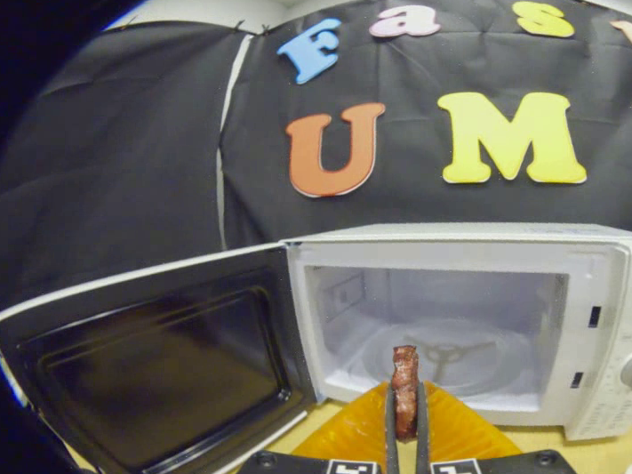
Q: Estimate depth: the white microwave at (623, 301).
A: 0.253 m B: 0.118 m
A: B
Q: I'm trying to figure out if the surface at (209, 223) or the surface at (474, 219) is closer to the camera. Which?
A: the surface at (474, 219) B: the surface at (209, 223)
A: A
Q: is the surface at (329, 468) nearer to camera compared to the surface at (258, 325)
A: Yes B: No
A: A
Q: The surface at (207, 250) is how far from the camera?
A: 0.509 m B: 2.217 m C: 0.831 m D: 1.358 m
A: C
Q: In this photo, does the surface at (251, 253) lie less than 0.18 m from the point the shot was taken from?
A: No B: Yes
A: A
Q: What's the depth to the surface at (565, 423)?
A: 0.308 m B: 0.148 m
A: B
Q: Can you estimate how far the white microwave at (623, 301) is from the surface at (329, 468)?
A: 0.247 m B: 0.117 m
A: A
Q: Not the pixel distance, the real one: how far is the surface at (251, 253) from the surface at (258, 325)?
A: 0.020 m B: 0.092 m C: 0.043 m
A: B
